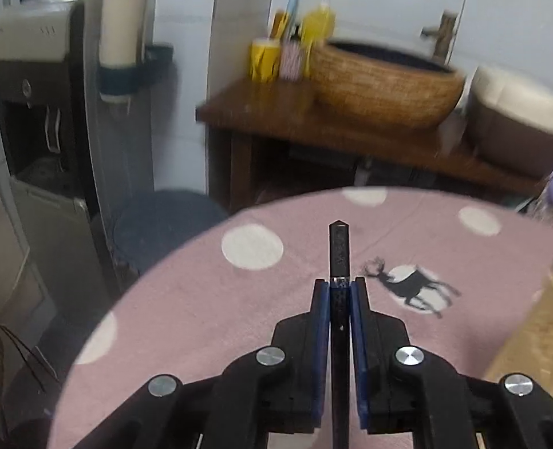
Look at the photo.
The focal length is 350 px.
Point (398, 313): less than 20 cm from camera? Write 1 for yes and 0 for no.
0
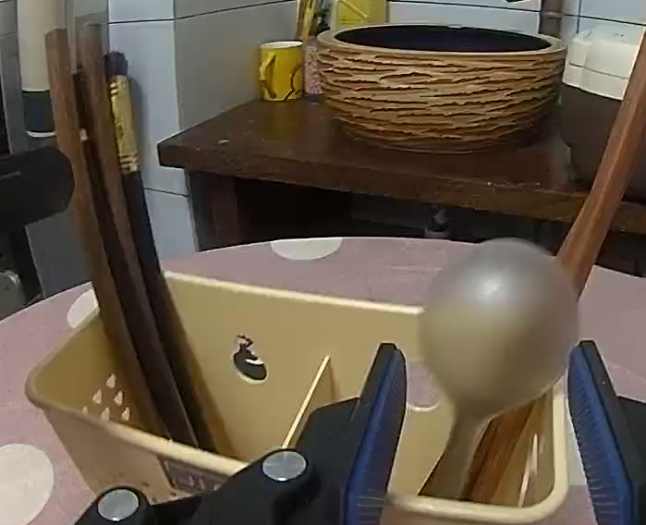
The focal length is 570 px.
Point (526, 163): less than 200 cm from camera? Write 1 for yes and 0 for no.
1
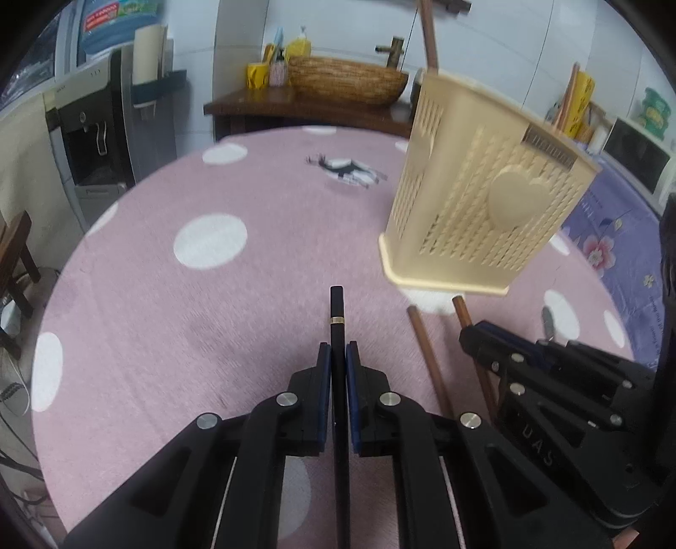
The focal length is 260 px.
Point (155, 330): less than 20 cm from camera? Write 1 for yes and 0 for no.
1
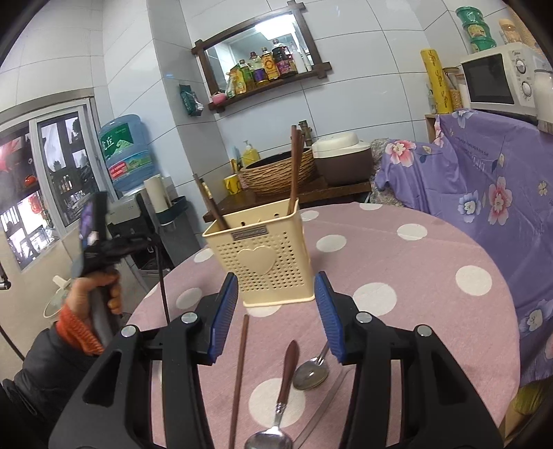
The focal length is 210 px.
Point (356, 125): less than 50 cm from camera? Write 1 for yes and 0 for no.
0
